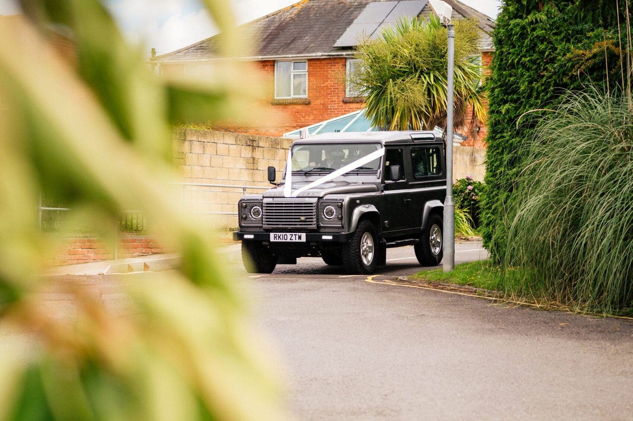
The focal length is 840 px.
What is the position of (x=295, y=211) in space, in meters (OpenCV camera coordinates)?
(-0.31, 0.02, 12.23)

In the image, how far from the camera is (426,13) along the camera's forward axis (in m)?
29.6

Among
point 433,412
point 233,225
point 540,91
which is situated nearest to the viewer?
point 233,225

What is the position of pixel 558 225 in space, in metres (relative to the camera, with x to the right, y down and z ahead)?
(2.40, 0.15, 8.32)

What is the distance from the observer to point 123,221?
0.41m

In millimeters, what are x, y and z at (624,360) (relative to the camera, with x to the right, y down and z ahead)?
(2330, 1135, 6336)

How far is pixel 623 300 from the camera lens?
8.12 m

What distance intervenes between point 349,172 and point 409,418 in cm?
896

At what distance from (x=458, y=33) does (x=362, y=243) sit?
12.8 m

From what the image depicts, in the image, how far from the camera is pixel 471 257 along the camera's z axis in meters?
14.8

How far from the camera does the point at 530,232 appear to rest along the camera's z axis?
27.9 ft

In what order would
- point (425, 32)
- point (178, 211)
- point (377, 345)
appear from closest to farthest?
1. point (178, 211)
2. point (377, 345)
3. point (425, 32)

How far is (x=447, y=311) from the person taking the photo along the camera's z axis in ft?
28.5

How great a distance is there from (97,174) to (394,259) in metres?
15.3

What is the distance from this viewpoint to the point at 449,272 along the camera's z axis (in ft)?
38.0

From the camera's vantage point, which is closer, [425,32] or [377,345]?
[377,345]

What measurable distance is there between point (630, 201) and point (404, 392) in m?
3.60

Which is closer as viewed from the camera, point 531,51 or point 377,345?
point 377,345

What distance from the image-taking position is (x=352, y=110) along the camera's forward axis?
28703mm

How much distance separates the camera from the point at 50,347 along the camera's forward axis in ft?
1.31

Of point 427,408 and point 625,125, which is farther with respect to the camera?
point 625,125

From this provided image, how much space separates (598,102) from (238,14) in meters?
9.23

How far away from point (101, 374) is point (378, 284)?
1048 centimetres
